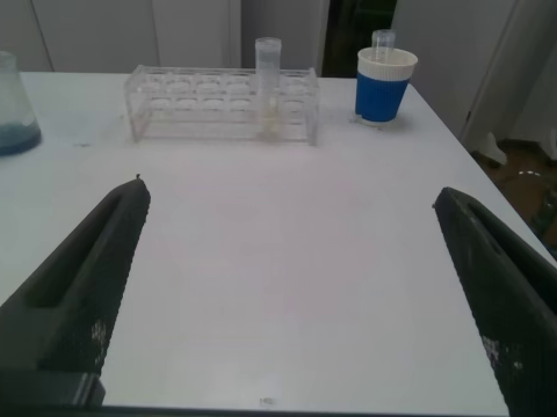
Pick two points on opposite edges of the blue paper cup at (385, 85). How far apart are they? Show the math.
Real size ≈ 6.2 cm
Edge pixels: (358, 84), (405, 87)
Size in the image = √((405 - 358)² + (87 - 84)²) = 47 px
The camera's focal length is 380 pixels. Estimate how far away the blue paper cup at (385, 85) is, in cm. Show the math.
Distance = focal length · real size / size in the image = 380 · 6.2 / 47 = 50.1 cm
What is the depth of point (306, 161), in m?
0.459
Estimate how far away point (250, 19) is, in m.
1.243
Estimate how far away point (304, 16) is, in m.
1.148
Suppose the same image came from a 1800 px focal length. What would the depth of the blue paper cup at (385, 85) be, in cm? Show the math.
Distance = focal length · real size / size in the image = 1800 · 6.2 / 47 = 237.4 cm
